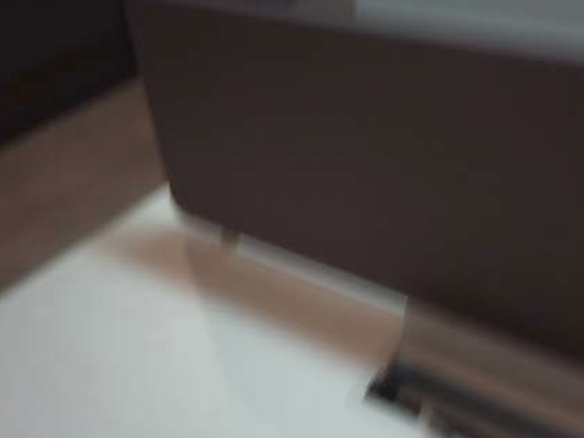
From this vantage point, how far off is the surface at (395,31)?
around 59.3 cm
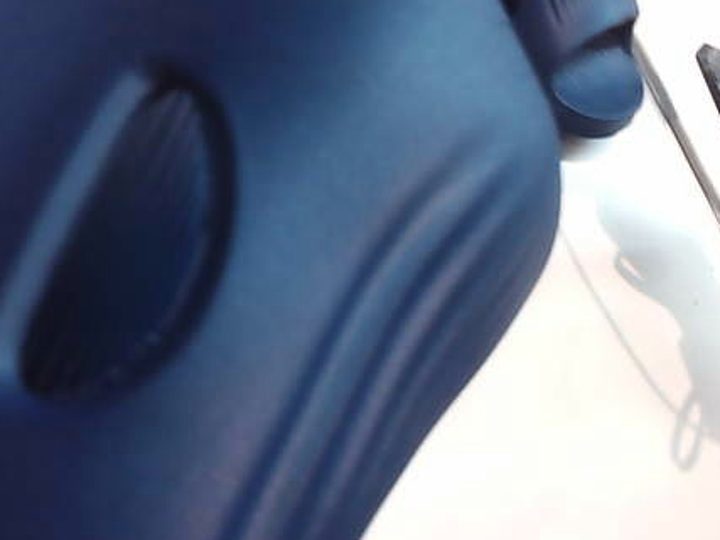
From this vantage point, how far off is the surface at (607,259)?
around 45.9 cm
